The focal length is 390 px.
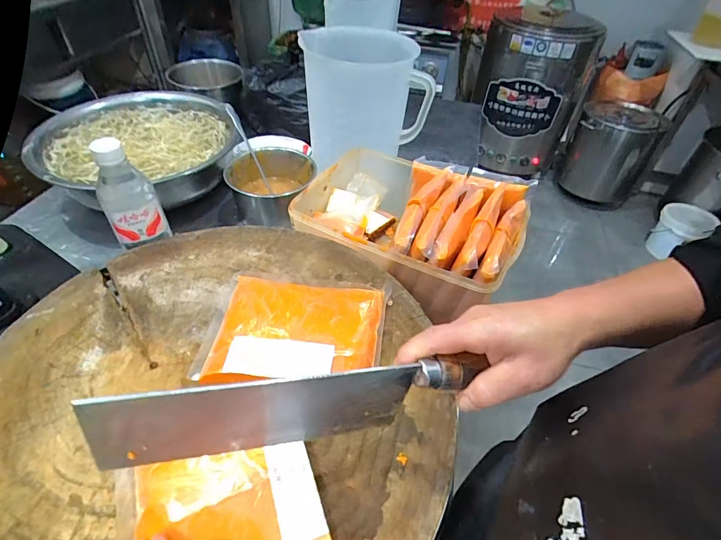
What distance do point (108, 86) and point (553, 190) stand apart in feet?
8.65

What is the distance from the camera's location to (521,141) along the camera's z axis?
6.654 feet

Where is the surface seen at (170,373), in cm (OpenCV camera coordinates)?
(-18.7, 10.2, 38.9)

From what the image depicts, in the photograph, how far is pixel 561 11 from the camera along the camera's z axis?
1.67m

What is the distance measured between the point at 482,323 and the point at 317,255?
0.918 ft

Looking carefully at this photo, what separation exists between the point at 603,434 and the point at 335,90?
2.083ft

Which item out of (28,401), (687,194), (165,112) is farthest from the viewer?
(687,194)

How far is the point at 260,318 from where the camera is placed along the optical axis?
15.95 inches

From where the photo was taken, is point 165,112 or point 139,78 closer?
point 165,112

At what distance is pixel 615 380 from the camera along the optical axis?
9.02 inches

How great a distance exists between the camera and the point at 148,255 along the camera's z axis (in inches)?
19.52

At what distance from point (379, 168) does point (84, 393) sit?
1.720ft

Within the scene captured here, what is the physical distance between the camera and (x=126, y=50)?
6.937 feet

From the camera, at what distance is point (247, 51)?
6.915 feet

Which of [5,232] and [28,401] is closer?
[28,401]

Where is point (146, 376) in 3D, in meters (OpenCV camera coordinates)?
(-0.210, 0.105, 0.388)

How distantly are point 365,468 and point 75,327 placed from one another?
1.089 feet

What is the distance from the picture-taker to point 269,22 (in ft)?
6.85

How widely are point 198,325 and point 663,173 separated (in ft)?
7.78

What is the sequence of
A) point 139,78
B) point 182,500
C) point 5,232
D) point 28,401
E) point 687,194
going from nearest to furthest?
1. point 182,500
2. point 28,401
3. point 5,232
4. point 687,194
5. point 139,78

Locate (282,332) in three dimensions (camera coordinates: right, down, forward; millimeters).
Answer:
(-78, 63, 394)

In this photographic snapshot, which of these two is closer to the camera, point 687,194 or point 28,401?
point 28,401

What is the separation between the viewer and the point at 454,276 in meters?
0.48
